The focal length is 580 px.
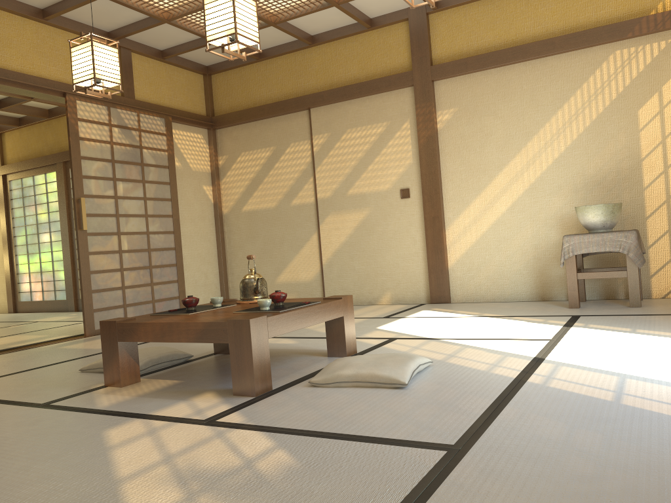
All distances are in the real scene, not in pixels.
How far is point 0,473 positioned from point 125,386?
118 centimetres

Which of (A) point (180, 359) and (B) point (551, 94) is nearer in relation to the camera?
(A) point (180, 359)

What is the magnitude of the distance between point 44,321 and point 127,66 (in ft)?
11.1

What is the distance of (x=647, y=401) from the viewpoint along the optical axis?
6.85 ft

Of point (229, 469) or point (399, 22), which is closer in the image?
point (229, 469)

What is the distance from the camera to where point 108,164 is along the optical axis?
5719mm

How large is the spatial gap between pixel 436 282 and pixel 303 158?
2.11m

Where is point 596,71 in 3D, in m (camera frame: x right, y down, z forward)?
(2.29, -1.58, 5.10)

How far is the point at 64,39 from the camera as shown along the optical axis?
5.50 m

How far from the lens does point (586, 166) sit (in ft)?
17.0

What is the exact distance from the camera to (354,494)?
1502 mm

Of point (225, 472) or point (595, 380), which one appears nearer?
point (225, 472)

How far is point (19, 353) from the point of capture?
4611 millimetres

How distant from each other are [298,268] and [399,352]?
3457 millimetres

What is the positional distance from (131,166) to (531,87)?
400cm

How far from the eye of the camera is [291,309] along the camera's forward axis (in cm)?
298

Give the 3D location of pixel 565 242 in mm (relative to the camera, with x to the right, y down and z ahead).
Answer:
(1848, -71, 4663)

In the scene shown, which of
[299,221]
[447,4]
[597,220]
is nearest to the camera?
[597,220]

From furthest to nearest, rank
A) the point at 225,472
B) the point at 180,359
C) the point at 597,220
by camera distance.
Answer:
the point at 597,220 → the point at 180,359 → the point at 225,472

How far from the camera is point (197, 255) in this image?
22.6 feet

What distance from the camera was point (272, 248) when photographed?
691 centimetres

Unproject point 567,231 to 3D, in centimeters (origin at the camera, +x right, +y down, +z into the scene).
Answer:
(211, -18, 528)

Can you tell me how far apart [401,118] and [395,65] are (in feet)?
1.84
